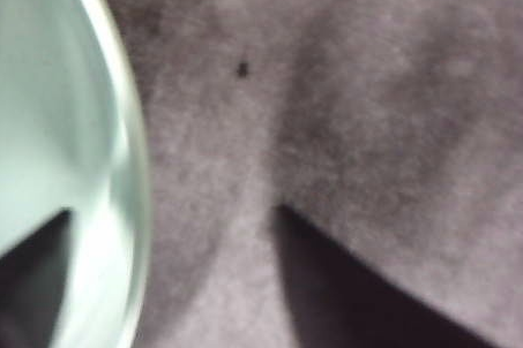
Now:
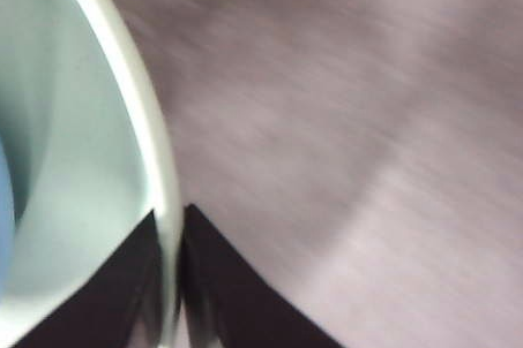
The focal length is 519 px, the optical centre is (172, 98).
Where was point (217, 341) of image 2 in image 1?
on the gripper
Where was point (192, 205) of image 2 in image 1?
on the gripper
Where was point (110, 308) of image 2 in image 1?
on the gripper
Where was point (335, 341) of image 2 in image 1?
on the gripper
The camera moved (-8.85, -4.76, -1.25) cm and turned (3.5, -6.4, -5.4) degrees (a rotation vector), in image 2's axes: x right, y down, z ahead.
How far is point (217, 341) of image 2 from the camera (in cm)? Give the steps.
In image 1: it moves with the camera, so can't triangulate
Depth: about 7.9 cm
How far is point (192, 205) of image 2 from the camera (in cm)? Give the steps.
In image 1: it moves with the camera, so can't triangulate
Depth: about 12.2 cm
